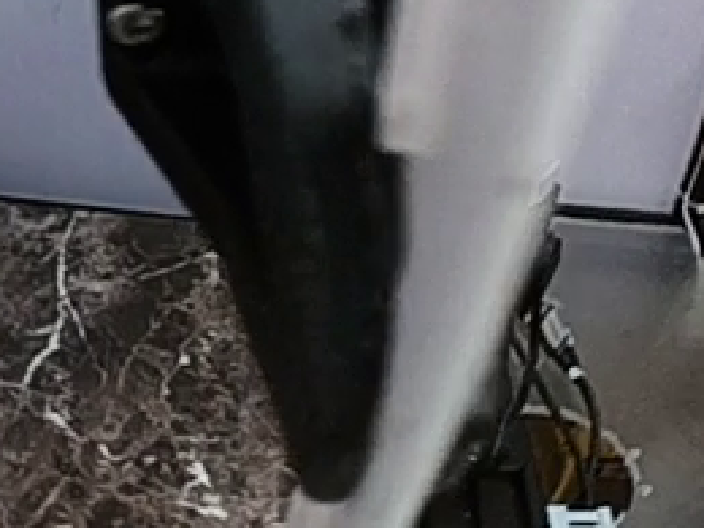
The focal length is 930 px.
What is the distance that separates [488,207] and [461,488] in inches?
18.99

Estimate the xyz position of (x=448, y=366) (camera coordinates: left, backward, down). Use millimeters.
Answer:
(-7, -64, 7)

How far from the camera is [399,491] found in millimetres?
68

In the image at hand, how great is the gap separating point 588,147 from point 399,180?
0.749 m

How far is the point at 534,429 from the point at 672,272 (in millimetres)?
252

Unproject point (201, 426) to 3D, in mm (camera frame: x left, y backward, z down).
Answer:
(86, -535, 95)

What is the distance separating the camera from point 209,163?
93mm

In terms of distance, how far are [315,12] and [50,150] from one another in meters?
0.742

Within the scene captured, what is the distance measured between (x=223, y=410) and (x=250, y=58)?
1.638 ft

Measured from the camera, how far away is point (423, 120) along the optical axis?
0.211 feet

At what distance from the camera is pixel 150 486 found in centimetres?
49.3

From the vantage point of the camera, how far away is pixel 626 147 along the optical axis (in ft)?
2.574

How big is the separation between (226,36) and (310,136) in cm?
1.1

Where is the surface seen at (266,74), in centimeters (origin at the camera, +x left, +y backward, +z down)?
(0.6, -6.6, -1.4)

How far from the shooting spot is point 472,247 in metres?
0.062

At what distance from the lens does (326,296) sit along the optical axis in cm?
6.5

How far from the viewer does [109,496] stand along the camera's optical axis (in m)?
0.479

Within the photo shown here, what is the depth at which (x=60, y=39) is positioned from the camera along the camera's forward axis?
70.4cm
